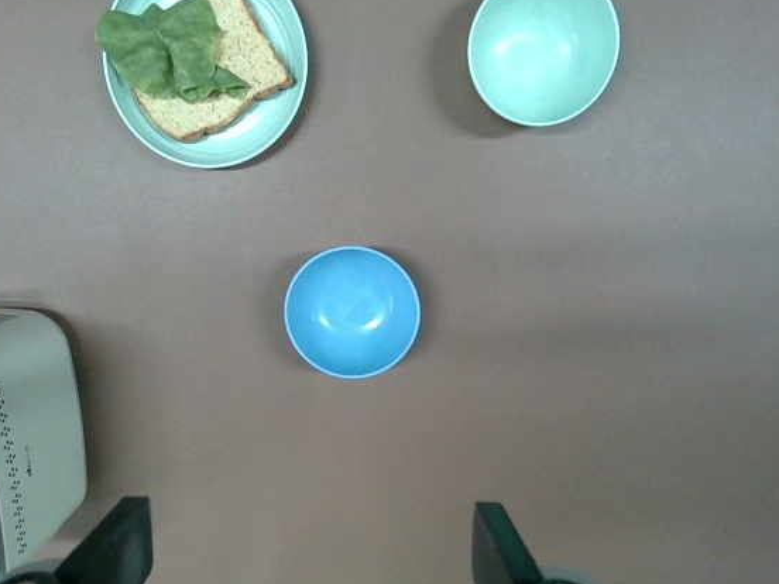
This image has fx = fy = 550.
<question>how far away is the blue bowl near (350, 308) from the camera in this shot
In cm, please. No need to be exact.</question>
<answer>59 centimeters</answer>
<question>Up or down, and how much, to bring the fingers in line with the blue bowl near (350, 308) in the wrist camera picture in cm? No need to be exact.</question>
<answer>up 4 centimeters</answer>
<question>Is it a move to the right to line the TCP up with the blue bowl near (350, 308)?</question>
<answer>yep</answer>
